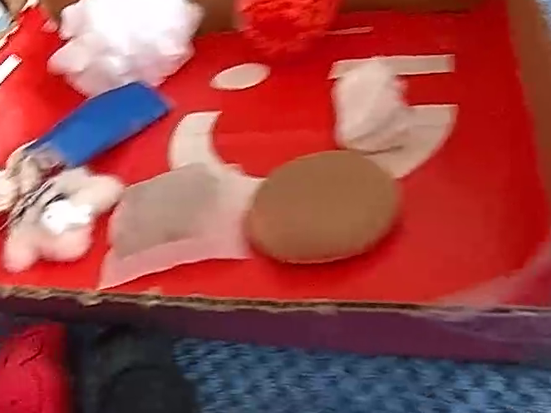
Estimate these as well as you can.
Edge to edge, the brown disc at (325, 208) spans 0.06 m.
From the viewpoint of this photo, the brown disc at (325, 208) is 0.18 m away.
